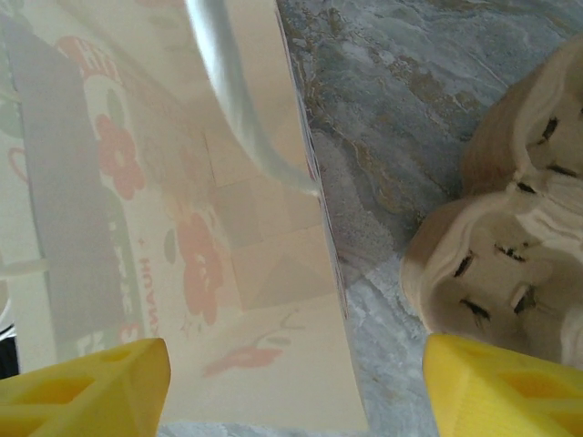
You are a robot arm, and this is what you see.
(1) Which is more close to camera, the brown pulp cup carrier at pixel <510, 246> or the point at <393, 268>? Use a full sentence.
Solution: Comparing the brown pulp cup carrier at pixel <510, 246> with the point at <393, 268>, the nearer to the camera is the brown pulp cup carrier at pixel <510, 246>.
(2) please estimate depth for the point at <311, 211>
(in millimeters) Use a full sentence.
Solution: The estimated depth of the point at <311, 211> from the camera is 368 mm.
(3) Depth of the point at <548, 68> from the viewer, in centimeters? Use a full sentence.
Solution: From the lens, the point at <548, 68> is about 21.8 cm away.
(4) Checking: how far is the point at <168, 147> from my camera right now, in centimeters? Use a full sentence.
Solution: The point at <168, 147> lies at roughly 27.1 cm from the camera.
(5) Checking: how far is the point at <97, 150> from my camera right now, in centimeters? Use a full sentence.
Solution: The range from the camera to the point at <97, 150> is 17.6 cm.
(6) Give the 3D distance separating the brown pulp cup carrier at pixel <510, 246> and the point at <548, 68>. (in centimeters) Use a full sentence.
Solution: The direct distance between the brown pulp cup carrier at pixel <510, 246> and the point at <548, 68> works out to 11.6 cm.
